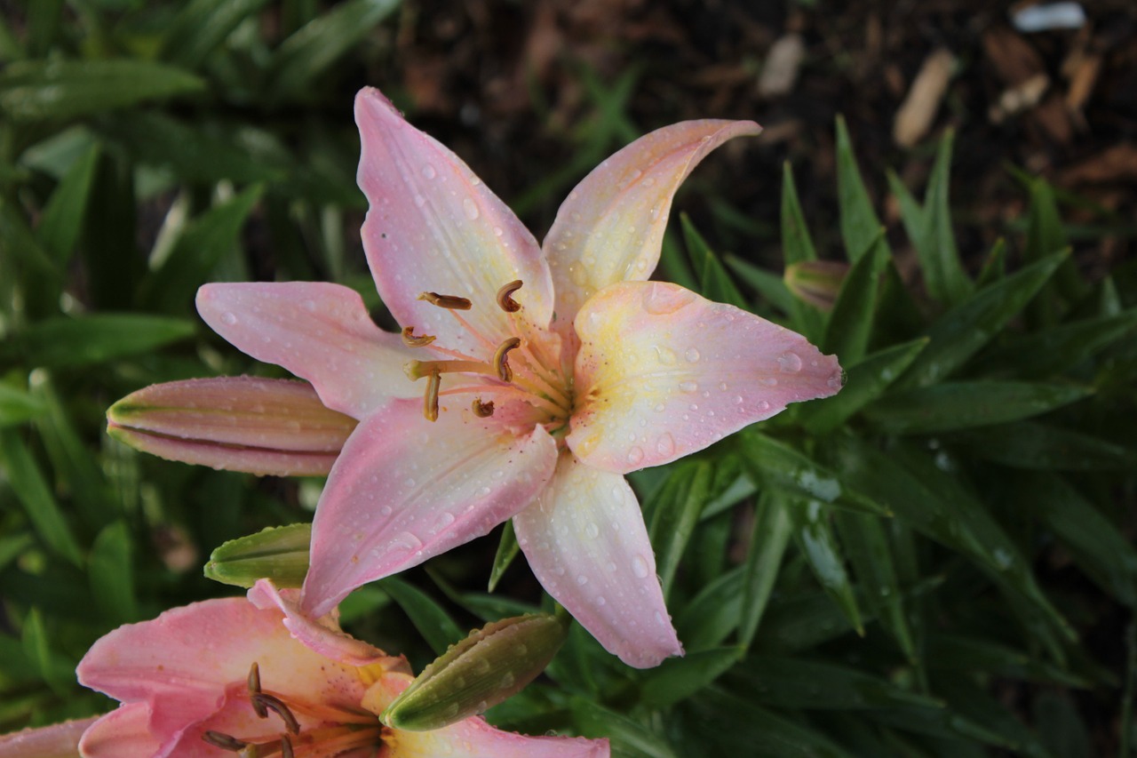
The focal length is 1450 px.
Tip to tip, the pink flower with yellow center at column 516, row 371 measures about 15.0 centimeters.
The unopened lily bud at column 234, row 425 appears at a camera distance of 34.5 centimeters.
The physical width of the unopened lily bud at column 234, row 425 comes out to 2.2 centimeters.
